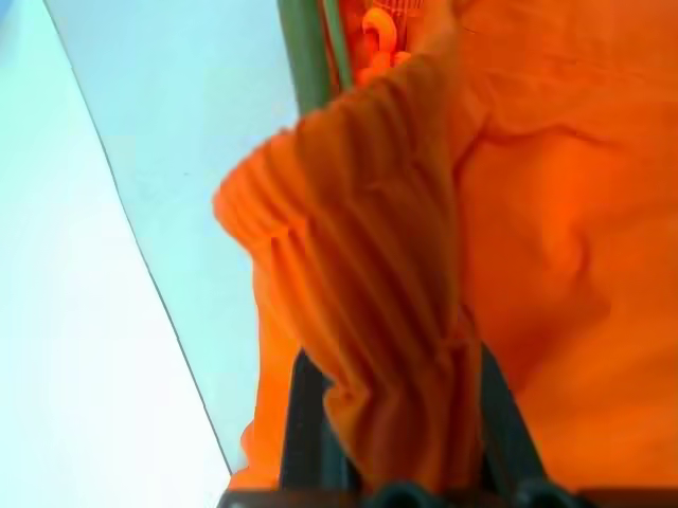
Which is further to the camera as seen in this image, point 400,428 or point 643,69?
point 643,69

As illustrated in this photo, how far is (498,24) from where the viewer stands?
0.574 feet

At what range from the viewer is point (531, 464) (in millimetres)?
62

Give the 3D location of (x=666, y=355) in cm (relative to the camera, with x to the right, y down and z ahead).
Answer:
(12.4, 3.8, 15.4)

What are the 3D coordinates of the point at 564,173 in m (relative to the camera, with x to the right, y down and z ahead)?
(0.092, -0.033, 0.169)

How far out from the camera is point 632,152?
16.9cm

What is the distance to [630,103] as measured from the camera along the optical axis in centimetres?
17.0

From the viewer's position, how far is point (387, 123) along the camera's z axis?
0.299ft

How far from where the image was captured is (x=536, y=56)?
0.568 feet

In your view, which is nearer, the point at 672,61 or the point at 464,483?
the point at 464,483

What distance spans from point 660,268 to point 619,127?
0.060 meters

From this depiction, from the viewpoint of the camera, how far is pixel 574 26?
0.562 ft

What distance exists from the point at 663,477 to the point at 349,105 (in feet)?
0.584

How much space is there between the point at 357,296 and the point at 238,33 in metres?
0.252

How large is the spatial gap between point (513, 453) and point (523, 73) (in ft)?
0.529

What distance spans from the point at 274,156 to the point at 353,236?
0.072ft

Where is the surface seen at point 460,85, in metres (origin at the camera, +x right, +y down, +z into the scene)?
(0.048, -0.067, 0.163)

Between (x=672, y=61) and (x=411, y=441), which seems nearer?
(x=411, y=441)

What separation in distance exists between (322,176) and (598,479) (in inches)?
6.40

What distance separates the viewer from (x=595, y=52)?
0.171 metres

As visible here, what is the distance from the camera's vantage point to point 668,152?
168mm
